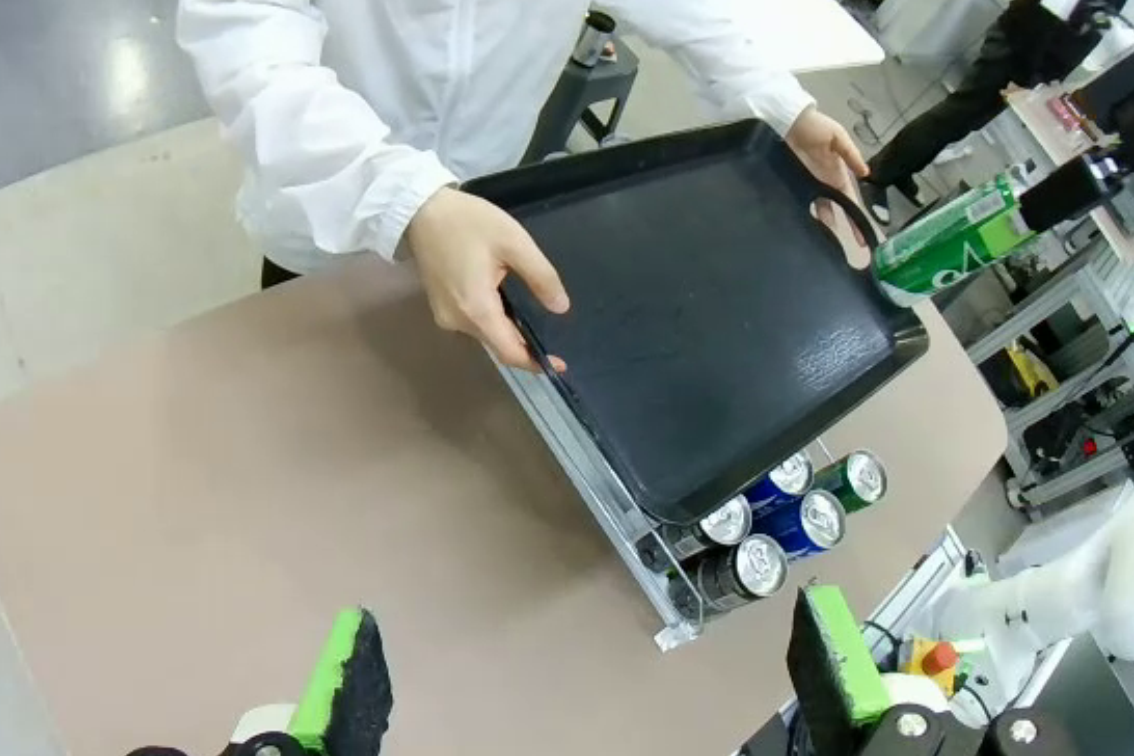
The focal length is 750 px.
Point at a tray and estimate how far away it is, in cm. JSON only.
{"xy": [698, 312], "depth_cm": 60.7}
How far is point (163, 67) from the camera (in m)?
1.80
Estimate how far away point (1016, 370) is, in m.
2.36
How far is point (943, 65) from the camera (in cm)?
343.1
